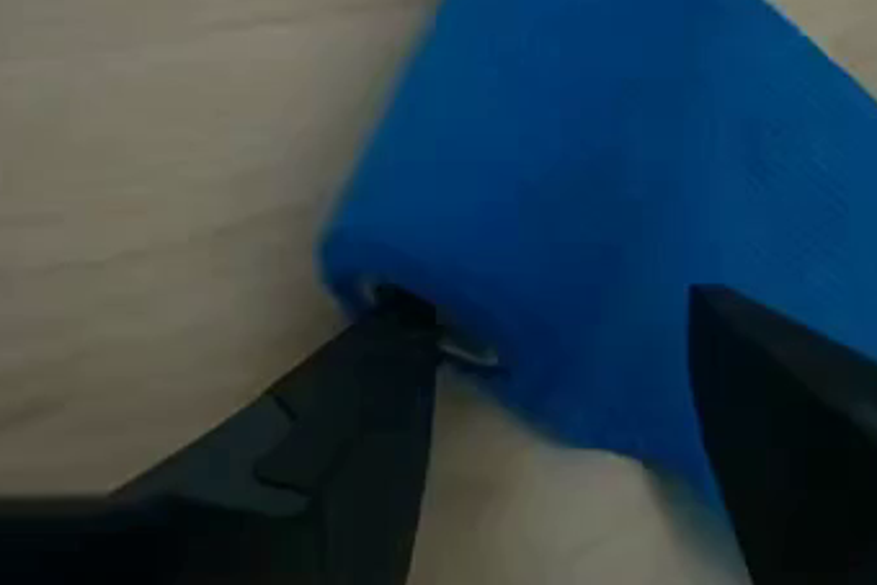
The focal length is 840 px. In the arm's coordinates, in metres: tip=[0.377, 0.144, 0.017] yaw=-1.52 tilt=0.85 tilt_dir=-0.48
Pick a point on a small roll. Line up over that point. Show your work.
Small roll: pixel (542, 197)
Where the gripper would land: (540, 328)
Offset right in the image ≈ 0.000 m
Offset up in the image ≈ 0.018 m
Image right, in the arm's axes = (cos(yaw), sin(yaw)) = (cos(-1.52), sin(-1.52)) = (0.051, -0.999)
Image up, in the arm's axes = (-sin(yaw), cos(yaw)) = (0.999, 0.051)
Move = offset right * image right + offset up * image up = 0.000 * (0.051, -0.999) + 0.018 * (0.999, 0.051) = (0.018, 0.001) m
Target = tip + move = (0.377, 0.144) + (0.018, 0.001) = (0.395, 0.145) m
Length of the move = sqrt(0.018^2 + 0.001^2) = 0.018 m
Lined up already (within 0.02 m)? 0.018 < 0.02, so yes
